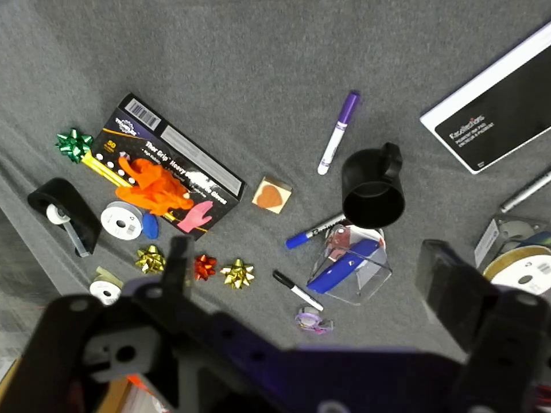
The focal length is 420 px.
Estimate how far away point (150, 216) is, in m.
0.829
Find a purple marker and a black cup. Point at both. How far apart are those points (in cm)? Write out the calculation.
Purple marker: pixel (353, 99), depth ≈ 60.2 cm
Black cup: pixel (373, 199), depth ≈ 65.1 cm
Offset across the image ≈ 15.0 cm
Depth offset = 65.1 - 60.2 = 4.9 cm
Straight-line distance = √(offset across the image² + depth offset²) = √(15.0² + 4.9²) = 15.8 cm
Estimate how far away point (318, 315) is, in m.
0.922
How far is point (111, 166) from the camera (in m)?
0.704
